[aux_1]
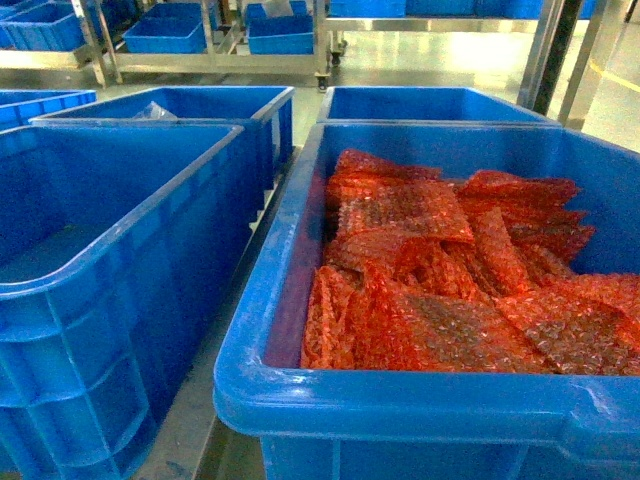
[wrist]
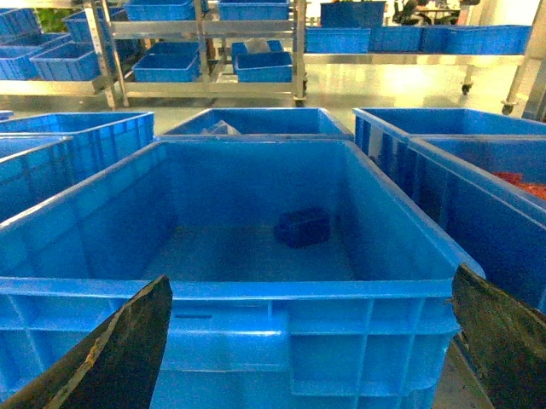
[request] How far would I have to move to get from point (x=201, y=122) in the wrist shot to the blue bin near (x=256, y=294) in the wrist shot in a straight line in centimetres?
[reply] About 76.1 centimeters.
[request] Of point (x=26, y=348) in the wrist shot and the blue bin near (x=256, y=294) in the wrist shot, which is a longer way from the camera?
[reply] Point (x=26, y=348) in the wrist shot.
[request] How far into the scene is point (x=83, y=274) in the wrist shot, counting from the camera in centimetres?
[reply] About 33.0 centimeters.
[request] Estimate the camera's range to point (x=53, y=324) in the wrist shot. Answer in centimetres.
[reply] About 18.4 centimeters.
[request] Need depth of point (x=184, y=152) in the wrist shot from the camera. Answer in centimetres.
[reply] About 56.5 centimeters.
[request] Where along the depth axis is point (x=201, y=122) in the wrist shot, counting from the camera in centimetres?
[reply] About 85.7 centimeters.
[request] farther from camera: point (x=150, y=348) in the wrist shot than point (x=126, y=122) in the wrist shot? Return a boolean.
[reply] False
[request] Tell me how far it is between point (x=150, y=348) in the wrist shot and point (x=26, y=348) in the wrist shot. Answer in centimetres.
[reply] About 16.9 centimeters.
